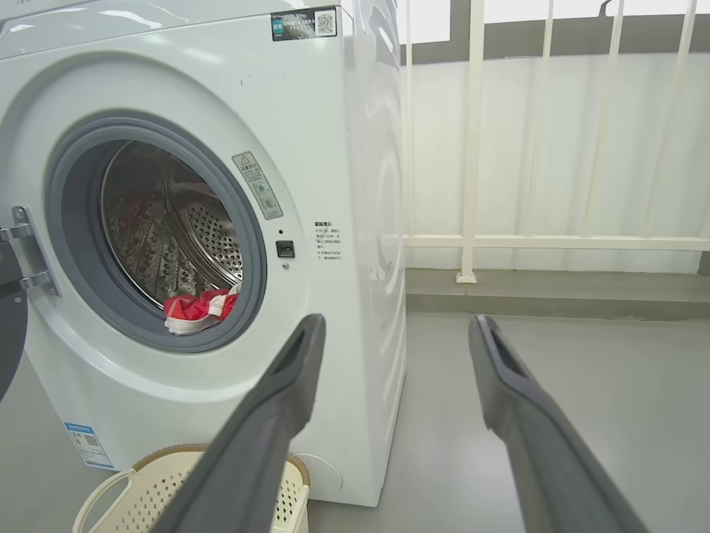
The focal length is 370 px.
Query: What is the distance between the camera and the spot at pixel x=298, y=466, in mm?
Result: 542 mm
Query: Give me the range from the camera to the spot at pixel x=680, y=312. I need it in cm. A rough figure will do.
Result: 99 cm
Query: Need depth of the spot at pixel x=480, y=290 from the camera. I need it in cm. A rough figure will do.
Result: 118 cm
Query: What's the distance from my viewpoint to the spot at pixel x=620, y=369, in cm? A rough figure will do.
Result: 85 cm
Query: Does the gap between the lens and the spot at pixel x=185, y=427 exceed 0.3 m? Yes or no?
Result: yes
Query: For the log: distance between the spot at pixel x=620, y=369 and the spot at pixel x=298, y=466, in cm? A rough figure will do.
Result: 81 cm
